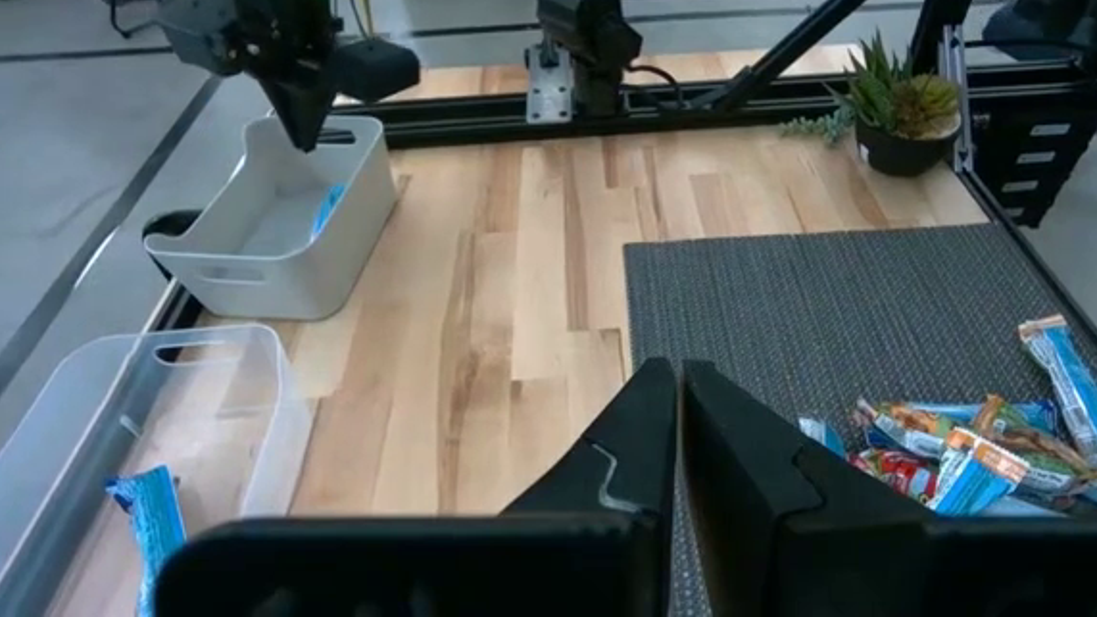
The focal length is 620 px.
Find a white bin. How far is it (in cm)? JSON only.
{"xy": [264, 270], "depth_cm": 46.8}
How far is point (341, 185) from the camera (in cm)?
63.2
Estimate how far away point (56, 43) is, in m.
2.744
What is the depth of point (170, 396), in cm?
46.9
